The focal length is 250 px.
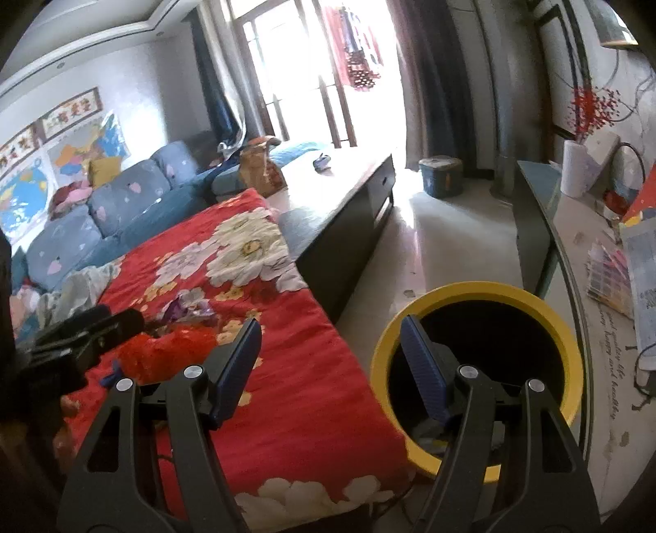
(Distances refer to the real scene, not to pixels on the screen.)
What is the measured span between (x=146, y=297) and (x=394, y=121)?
262.5cm

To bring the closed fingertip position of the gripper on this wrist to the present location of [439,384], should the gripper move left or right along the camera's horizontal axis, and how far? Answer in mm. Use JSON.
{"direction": "right", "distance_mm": 35}

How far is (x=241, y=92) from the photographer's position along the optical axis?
2250 millimetres

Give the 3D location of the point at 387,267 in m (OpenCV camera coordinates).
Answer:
(0.288, 0.029, 1.207)

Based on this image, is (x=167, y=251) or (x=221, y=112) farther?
(x=221, y=112)

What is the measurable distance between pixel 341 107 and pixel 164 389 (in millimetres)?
2587

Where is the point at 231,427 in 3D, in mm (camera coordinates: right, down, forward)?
(-85, 147, 177)

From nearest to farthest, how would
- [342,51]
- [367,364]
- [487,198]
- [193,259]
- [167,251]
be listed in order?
[193,259], [167,251], [367,364], [487,198], [342,51]

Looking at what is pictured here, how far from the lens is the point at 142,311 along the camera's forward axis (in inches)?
14.15

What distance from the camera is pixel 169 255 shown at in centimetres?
52.4

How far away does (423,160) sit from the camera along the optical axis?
1.67 m

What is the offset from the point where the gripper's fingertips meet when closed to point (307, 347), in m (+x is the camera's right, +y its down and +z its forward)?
(-0.021, 0.048, 0.108)

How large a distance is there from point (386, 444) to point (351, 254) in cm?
88.6

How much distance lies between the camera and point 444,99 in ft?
4.59

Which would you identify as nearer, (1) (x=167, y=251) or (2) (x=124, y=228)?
(1) (x=167, y=251)

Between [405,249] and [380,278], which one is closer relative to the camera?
[380,278]

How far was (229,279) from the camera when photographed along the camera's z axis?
14.29 inches

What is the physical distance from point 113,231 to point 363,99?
296.4cm

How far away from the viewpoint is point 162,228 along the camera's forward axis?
172.9cm

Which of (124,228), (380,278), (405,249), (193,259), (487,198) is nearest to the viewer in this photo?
(193,259)

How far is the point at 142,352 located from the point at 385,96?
299.4 centimetres

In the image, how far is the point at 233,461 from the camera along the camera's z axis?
14.6 centimetres

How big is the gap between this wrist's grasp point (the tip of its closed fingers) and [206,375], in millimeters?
72

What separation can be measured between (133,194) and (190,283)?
251.2cm

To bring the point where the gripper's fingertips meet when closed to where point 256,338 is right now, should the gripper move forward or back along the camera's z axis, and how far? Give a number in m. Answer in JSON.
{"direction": "back", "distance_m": 0.021}

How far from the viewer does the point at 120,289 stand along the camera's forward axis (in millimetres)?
454

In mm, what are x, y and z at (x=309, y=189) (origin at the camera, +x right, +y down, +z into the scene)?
(-80, -321, 1094)
